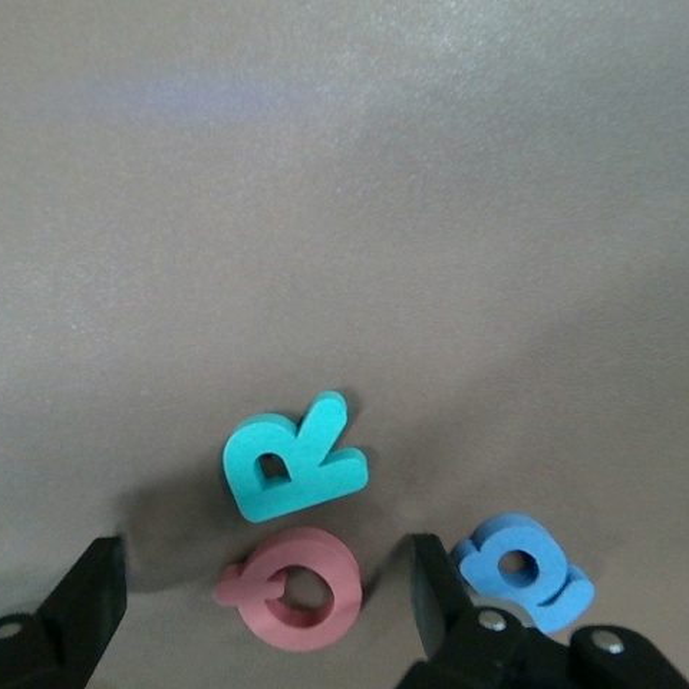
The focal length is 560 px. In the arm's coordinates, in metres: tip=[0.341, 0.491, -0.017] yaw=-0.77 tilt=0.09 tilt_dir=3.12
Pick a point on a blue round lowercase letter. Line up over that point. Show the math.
Blue round lowercase letter: at (517, 567)
Spot straight below the gripper: (267, 549)
Offset right in the picture: about 0.069 m
Offset up in the picture: about 0.002 m
Picture right, in the arm's axes = (cos(yaw), sin(yaw)) = (cos(-0.77), sin(-0.77)) = (0.718, -0.696)
Picture up, in the arm's axes = (-sin(yaw), cos(yaw)) = (0.696, 0.718)
Move = offset right * picture right + offset up * picture up = 0.069 * (0.718, -0.696) + 0.002 * (0.696, 0.718) = (0.051, -0.047) m
Target = tip + move = (0.341, 0.491) + (0.051, -0.047) = (0.392, 0.444) m
Distance to move = sqrt(0.051^2 + (-0.047)^2) = 0.069 m
Lined up before the move (within 0.02 m)? 0.069 >= 0.02, so no
